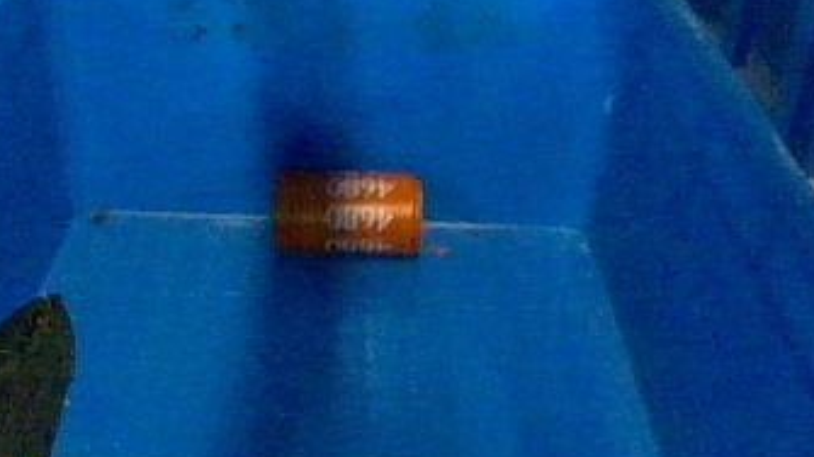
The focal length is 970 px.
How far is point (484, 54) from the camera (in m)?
0.50
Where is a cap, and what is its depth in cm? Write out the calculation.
Location: (351, 212)
Opposite edges: (273, 213), (424, 213)
Apparent span = 424 − 273 = 151 px
True span ≈ 7.9 cm
Distance = focal length × true span ÷ apparent span = 970 × 7.9 ÷ 151 = 50.7 cm
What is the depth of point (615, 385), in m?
0.45
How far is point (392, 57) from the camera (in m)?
0.51
